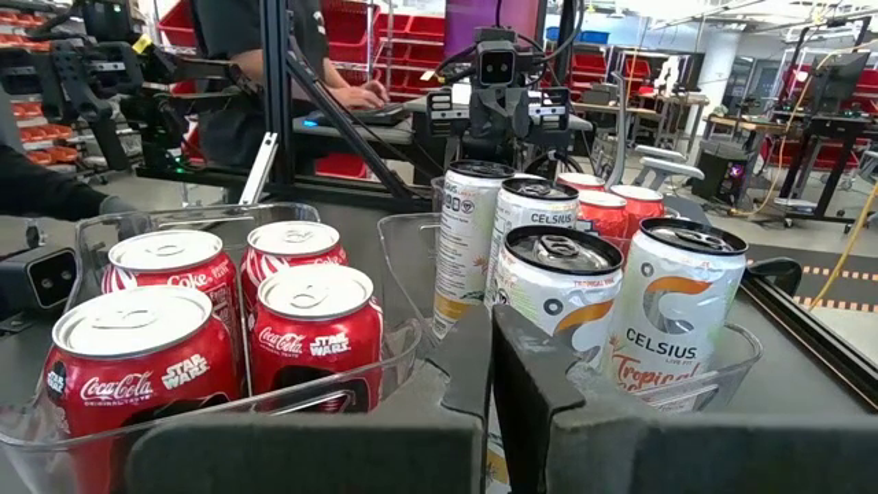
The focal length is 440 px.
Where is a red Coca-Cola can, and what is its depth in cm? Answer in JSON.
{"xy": [288, 244], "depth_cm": 26.3}
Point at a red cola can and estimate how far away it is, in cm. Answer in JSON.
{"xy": [179, 258], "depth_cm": 23.0}
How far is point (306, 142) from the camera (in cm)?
89.2
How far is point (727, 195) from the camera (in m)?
3.980
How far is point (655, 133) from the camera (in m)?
4.221
